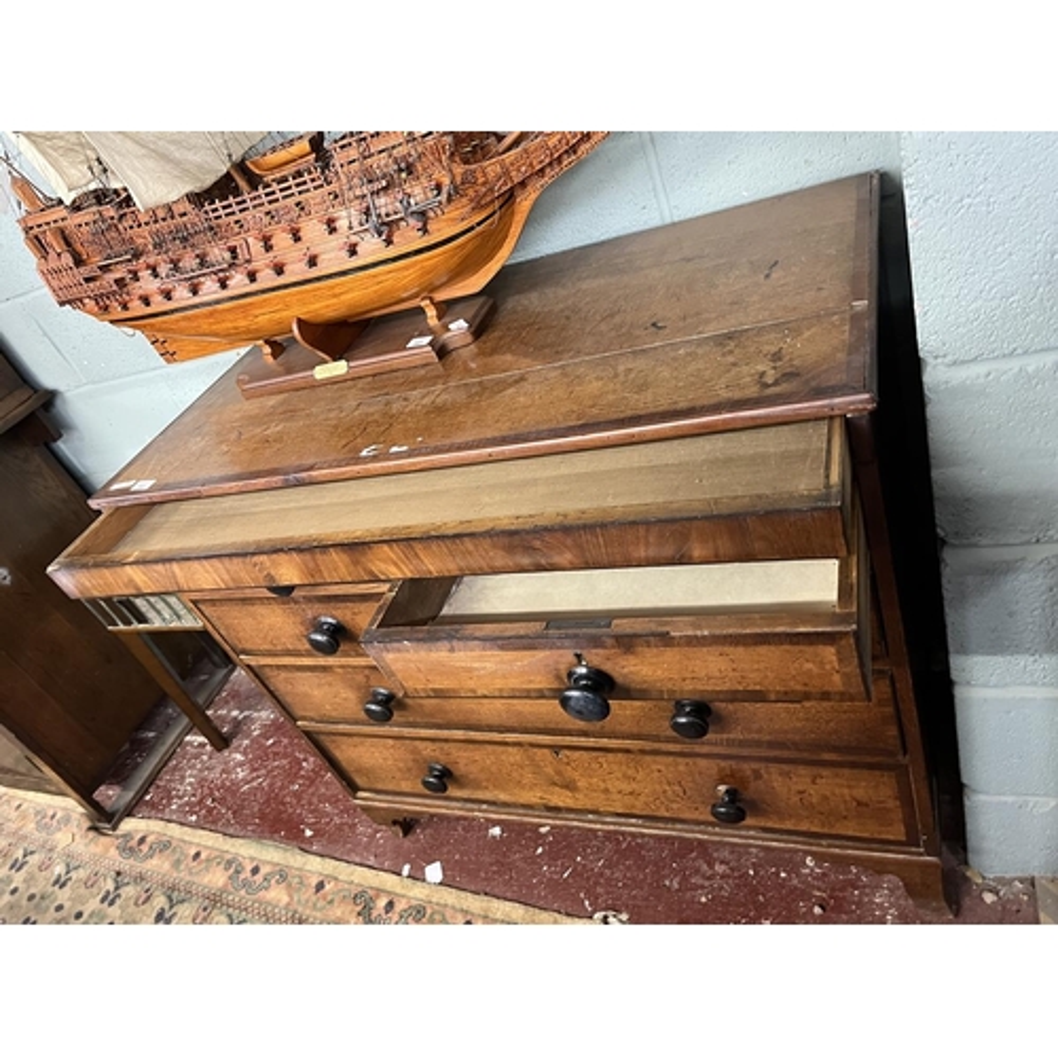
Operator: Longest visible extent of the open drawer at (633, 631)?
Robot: About 0.58 m.
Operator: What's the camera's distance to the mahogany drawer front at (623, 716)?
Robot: About 1.45 m.
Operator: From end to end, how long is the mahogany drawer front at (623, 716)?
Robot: About 0.86 m.
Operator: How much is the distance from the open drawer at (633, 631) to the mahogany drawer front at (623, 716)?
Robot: About 0.28 m.
